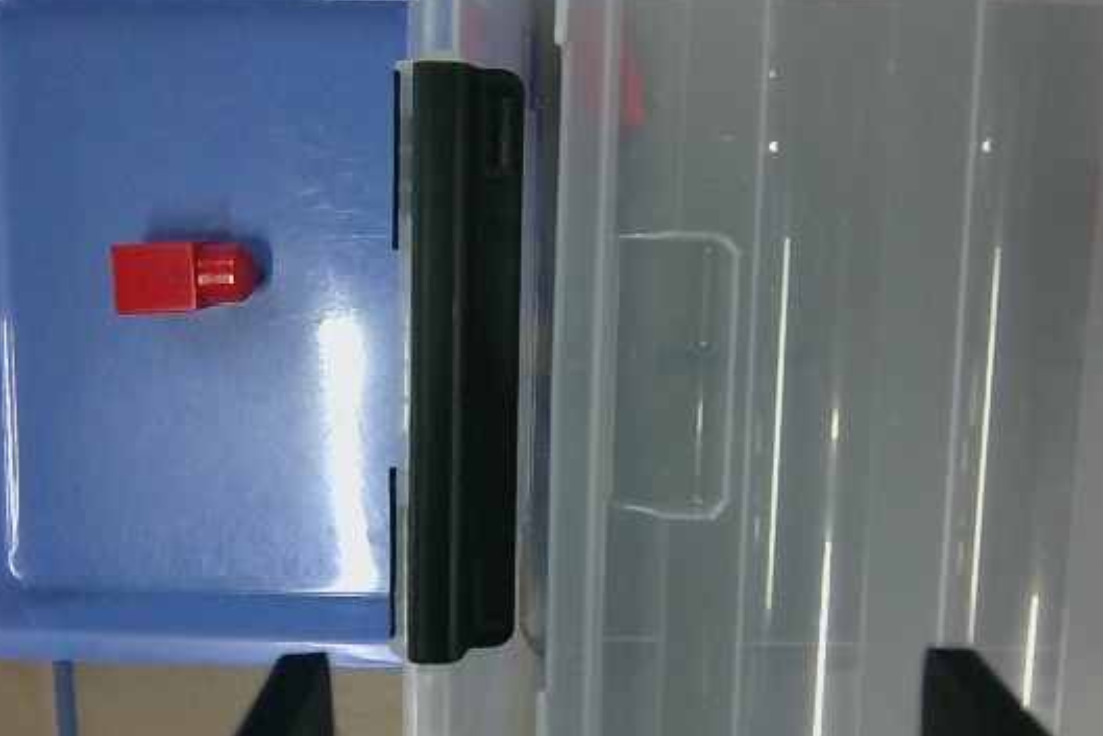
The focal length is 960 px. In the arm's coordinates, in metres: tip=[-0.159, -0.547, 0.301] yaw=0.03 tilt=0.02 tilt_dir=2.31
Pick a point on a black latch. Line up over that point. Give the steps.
Black latch: pixel (461, 111)
Going straight down, the gripper lands at: (594, 379)
Offset right in the picture ≈ -0.041 m
Offset up in the picture ≈ 0.106 m
Picture right, in the arm's axes = (cos(yaw), sin(yaw)) = (cos(0.03), sin(0.03)) = (1.000, 0.030)
Picture up, in the arm's axes = (-sin(yaw), cos(yaw)) = (-0.030, 1.000)
Move = offset right * picture right + offset up * picture up = -0.041 * (1.000, 0.030) + 0.106 * (-0.030, 1.000) = (-0.044, 0.105) m
Target = tip + move = (-0.159, -0.547) + (-0.044, 0.105) = (-0.203, -0.442) m
Length of the move = sqrt((-0.044)^2 + 0.105^2) = 0.114 m
Lined up to begin with (within 0.02 m)? 0.114 >= 0.02, so no
